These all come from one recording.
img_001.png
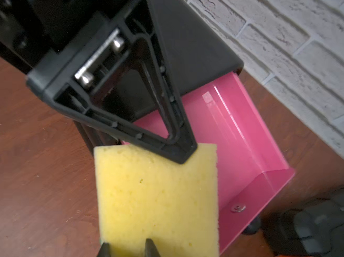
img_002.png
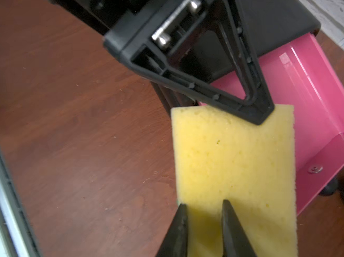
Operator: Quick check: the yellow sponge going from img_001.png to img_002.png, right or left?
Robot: right
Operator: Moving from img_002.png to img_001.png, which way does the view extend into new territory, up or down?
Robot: up
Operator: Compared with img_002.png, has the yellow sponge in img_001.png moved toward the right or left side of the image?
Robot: left
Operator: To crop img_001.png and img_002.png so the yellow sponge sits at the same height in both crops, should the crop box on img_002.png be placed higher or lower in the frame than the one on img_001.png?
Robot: higher
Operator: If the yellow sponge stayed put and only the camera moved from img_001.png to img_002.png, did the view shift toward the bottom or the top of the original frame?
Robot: the bottom
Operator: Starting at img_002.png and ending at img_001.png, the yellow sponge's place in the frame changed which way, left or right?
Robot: left
